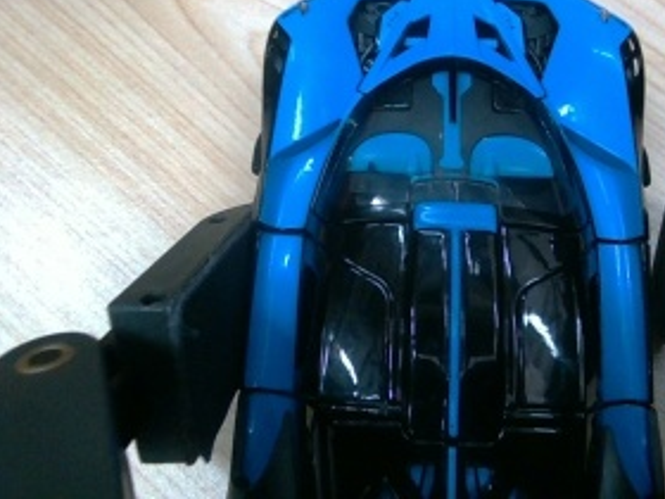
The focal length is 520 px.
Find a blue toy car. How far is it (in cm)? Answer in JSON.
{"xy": [447, 381], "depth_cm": 6.6}
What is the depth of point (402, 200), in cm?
7.3
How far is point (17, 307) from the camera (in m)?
0.104
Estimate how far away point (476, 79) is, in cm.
8.7
